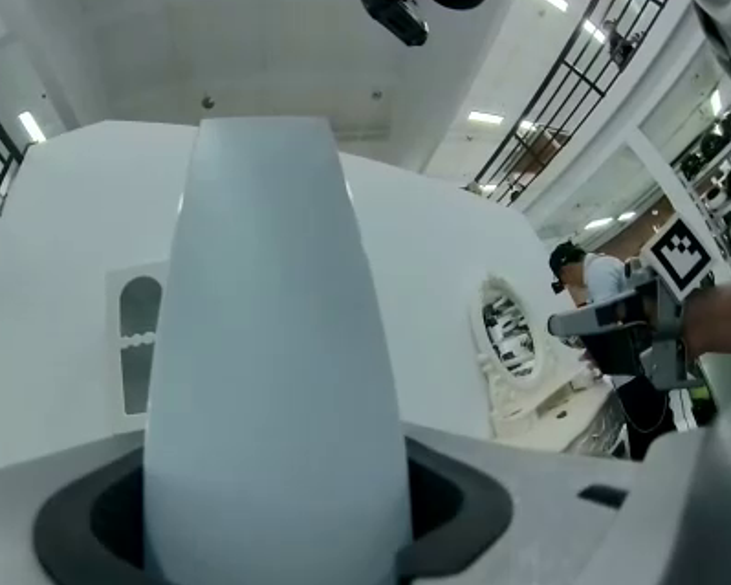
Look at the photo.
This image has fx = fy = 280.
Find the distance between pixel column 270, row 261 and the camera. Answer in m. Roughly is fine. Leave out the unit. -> 0.09
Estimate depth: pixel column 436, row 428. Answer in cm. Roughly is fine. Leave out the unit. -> 129
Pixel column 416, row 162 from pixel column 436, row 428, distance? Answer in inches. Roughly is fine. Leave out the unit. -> 252
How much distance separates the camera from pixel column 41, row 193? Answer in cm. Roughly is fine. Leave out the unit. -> 96
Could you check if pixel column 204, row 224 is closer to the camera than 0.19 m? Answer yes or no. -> Yes.
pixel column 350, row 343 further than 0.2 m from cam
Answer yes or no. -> No.
